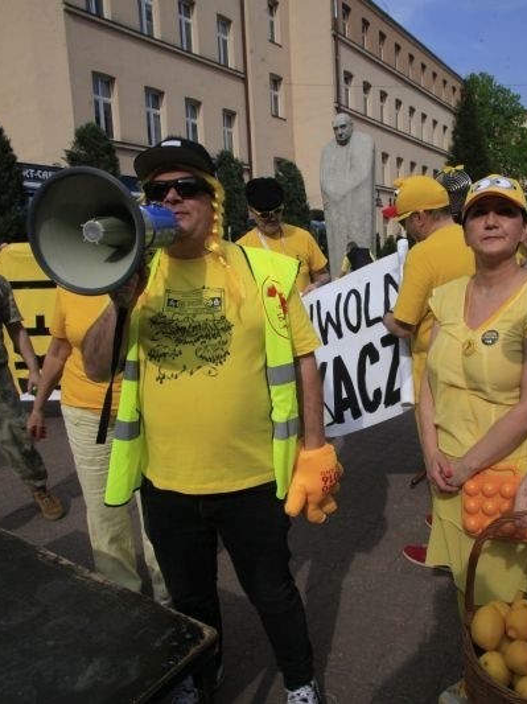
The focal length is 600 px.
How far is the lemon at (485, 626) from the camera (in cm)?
145.1
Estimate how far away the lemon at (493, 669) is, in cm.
136.7
